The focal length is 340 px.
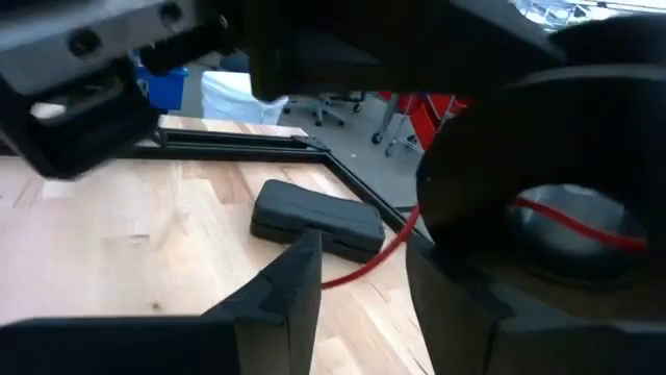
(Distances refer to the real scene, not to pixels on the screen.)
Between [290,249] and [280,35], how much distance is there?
59 mm

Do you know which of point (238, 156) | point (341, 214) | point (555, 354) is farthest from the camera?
point (238, 156)

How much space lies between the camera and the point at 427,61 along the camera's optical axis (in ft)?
0.29

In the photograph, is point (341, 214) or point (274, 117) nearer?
point (341, 214)

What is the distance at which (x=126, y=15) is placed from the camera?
0.07m

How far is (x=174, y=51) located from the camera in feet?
0.31

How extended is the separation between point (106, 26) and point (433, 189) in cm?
8.7

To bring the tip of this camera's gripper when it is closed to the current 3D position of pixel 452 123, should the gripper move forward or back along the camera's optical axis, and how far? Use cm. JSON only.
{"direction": "back", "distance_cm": 2.6}

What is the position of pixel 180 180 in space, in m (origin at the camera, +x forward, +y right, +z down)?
(0.445, -0.205, -0.011)

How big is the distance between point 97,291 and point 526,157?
1.044ft

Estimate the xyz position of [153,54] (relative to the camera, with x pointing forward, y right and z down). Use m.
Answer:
(0.093, -0.050, -0.037)

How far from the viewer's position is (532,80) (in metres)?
0.07

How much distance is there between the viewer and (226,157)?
0.53 meters

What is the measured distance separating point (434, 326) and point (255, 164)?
50.1cm

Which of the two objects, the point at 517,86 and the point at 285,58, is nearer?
the point at 517,86

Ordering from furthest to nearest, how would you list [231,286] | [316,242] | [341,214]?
1. [341,214]
2. [231,286]
3. [316,242]

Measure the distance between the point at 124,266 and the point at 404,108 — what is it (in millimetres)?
3186

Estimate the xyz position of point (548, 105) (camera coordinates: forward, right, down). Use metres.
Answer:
(0.070, 0.045, -0.018)

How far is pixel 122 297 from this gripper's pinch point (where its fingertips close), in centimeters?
25.4

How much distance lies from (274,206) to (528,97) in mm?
335

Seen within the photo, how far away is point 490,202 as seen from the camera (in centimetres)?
8.5

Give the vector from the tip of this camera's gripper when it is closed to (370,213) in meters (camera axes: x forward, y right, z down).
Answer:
(0.331, 0.036, 0.013)

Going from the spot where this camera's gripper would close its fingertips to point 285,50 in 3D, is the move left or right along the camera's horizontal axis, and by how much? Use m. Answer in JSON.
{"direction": "left", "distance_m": 0.025}

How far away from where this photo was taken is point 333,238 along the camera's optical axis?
1.278ft

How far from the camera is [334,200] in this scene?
440mm

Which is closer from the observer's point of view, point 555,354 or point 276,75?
point 555,354

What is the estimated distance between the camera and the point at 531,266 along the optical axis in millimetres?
90
